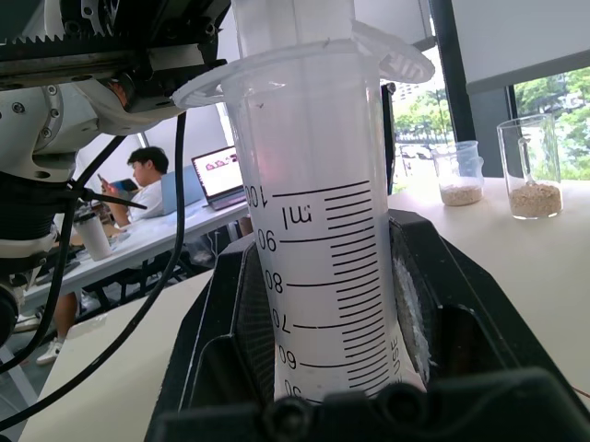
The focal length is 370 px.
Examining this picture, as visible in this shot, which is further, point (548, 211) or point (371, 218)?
point (548, 211)

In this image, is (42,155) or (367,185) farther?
(42,155)

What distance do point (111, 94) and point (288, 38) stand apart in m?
0.091

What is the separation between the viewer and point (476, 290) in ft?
0.204

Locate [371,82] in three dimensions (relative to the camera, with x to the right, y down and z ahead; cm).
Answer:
(1.6, -2.8, 7.4)

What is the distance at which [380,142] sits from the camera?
0.077m

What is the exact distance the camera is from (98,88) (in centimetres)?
13.0

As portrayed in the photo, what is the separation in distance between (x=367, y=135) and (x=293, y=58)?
21 mm

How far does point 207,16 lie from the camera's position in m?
0.118

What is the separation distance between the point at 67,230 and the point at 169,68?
184 mm

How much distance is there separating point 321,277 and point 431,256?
0.022m

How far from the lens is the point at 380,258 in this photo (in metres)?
0.080

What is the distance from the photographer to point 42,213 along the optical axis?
0.225 m

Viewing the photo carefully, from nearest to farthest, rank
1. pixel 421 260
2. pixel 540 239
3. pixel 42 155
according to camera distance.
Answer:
pixel 421 260 < pixel 42 155 < pixel 540 239

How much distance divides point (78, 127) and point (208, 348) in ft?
0.599

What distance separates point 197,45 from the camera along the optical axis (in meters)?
0.119

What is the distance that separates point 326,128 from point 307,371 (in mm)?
55

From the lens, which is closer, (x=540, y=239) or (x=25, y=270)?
(x=25, y=270)

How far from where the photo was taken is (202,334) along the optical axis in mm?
62

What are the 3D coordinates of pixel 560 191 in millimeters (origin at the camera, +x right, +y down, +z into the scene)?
(329, -35, 439)

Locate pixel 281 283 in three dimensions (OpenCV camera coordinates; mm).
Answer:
(-2, 14, 80)

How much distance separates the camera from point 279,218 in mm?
76

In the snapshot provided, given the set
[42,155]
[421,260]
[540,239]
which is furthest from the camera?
[540,239]
